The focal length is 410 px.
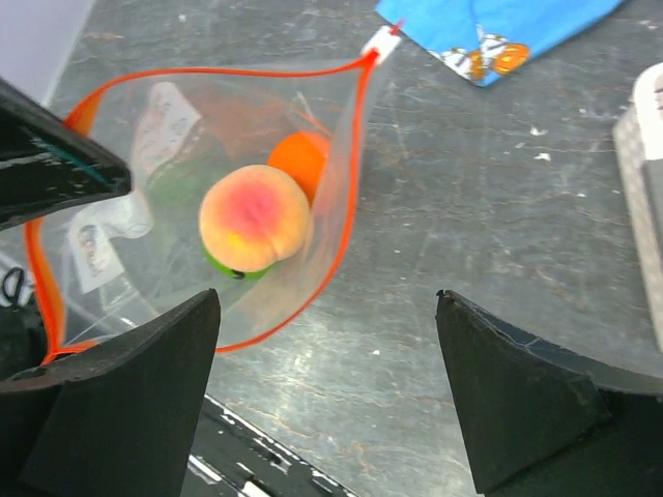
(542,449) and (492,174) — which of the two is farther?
(492,174)

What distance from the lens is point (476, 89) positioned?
0.38 metres

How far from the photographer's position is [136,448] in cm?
8.7

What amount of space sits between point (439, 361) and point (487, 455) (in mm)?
269

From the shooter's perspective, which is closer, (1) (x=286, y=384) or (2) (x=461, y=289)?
(2) (x=461, y=289)

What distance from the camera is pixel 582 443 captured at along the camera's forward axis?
0.06 metres

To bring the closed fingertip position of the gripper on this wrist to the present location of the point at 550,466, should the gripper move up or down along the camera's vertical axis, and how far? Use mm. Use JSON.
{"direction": "down", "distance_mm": 23}

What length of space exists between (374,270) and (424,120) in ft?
0.51

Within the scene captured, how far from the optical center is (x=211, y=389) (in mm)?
420

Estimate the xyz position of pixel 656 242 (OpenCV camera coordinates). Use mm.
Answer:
(235, -5, 289)

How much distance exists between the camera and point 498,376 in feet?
0.31

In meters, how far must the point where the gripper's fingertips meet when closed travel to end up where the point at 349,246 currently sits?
0.25

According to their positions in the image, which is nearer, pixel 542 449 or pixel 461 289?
pixel 542 449

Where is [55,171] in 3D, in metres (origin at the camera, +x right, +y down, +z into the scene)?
(-0.106, -0.030, 0.154)

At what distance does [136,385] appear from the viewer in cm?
8.7

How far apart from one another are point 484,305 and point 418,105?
0.20 metres

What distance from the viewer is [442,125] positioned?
0.39 metres

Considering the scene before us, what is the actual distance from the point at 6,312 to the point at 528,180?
49.4cm

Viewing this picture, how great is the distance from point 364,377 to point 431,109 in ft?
0.87

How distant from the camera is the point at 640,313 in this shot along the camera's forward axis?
32.3cm

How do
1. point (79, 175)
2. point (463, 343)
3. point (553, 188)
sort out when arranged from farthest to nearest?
point (553, 188), point (79, 175), point (463, 343)

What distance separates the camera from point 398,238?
386mm

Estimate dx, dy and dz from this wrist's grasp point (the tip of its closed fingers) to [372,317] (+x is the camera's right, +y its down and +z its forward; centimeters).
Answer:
(4.1, 4.7, 23.3)

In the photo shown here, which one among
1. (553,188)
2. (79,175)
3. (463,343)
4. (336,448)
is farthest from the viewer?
(336,448)

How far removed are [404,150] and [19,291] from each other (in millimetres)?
491

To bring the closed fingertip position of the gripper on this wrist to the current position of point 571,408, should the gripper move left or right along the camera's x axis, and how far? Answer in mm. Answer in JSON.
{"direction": "right", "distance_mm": 42}

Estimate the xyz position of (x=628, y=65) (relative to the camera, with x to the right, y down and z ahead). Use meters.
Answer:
(0.259, -0.161, 0.349)
